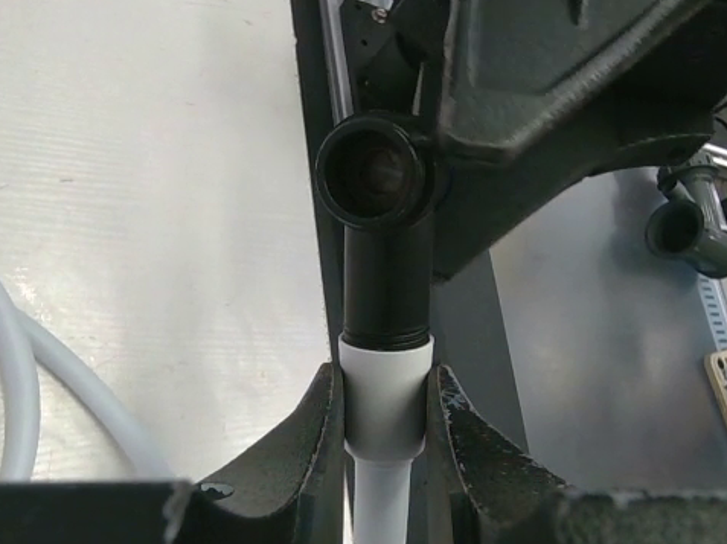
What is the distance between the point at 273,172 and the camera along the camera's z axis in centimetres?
45.9

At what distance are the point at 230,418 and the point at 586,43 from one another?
31.4 centimetres

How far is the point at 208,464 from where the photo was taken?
1.155ft

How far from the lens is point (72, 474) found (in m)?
0.32

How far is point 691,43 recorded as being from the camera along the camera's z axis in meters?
0.18

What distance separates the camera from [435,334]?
1.543 feet

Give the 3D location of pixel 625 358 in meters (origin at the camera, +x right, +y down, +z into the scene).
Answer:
(0.265, 0.087, 0.584)

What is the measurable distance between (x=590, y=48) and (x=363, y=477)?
4.33 inches

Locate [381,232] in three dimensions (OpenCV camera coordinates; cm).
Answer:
(0.4, -0.9, 13.2)

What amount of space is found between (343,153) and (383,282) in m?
0.03

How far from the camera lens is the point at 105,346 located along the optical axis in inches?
13.85

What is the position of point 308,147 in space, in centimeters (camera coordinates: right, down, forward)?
(-4.3, -9.9, 48.8)

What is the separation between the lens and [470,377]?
0.47 m

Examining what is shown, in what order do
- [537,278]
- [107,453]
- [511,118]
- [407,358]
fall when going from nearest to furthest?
[511,118] → [407,358] → [107,453] → [537,278]

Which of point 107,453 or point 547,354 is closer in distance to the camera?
point 107,453

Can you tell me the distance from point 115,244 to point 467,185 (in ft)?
0.89

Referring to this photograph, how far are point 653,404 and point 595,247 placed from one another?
0.564 feet

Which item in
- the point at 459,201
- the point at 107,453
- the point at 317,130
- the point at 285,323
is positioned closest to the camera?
the point at 459,201

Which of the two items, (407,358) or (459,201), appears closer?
(407,358)

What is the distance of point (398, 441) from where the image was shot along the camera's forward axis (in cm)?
14.3

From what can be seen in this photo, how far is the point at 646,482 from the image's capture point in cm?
53.3

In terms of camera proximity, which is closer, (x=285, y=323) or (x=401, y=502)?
(x=401, y=502)

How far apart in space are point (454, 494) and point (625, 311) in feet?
1.98
